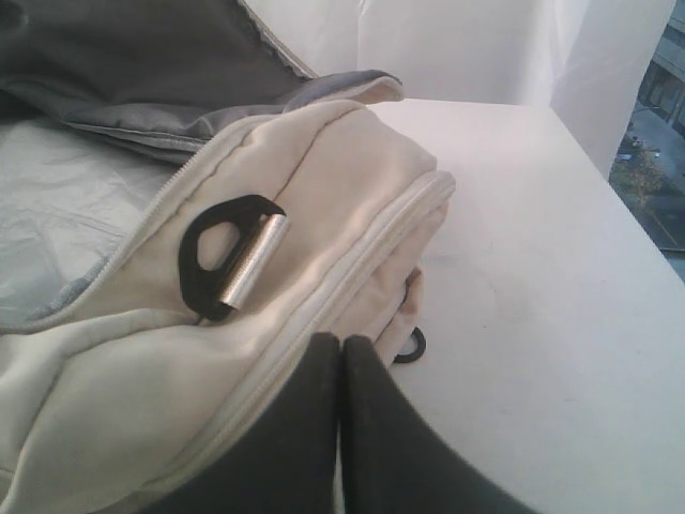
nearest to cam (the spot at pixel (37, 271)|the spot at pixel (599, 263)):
The spot at pixel (37, 271)
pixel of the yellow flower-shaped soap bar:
Not in frame
